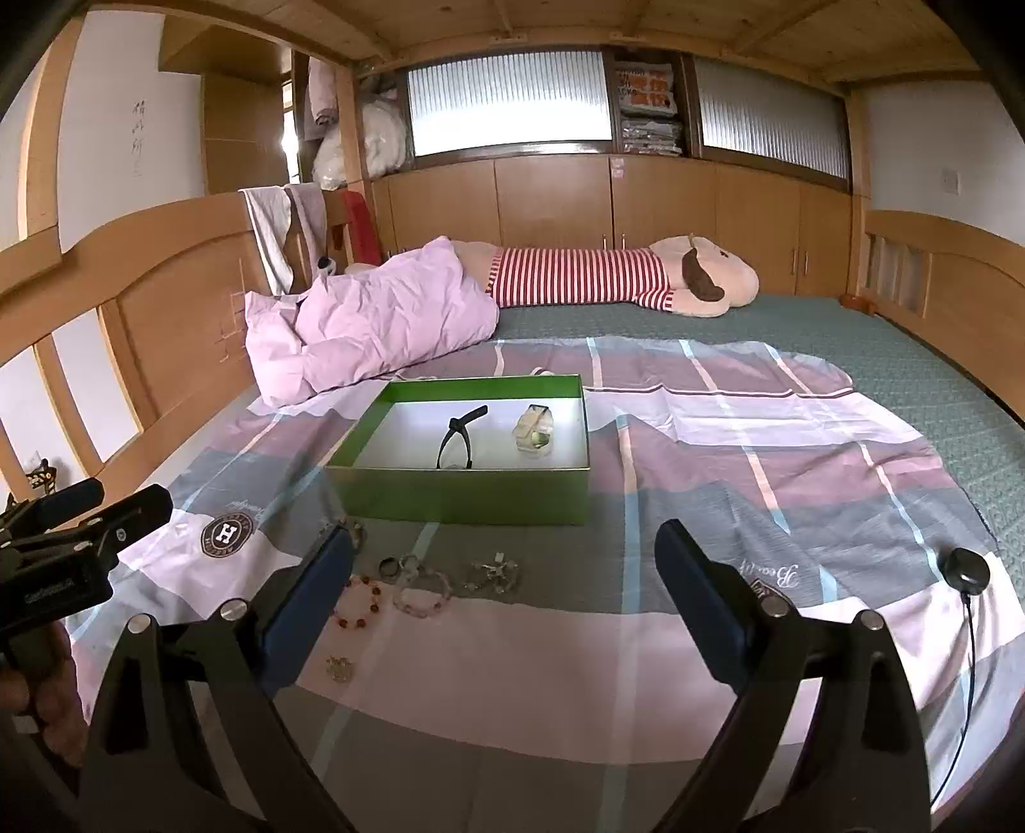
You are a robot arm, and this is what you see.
Operator: Estimate depth: the pink quilt at (400,313). In inches, please.
Robot: 30.3
Operator: Estimate depth: the green box. In inches, please.
Robot: 14.7
Operator: Estimate depth: the bedspread at (560,704). In inches, please.
Robot: 9.0
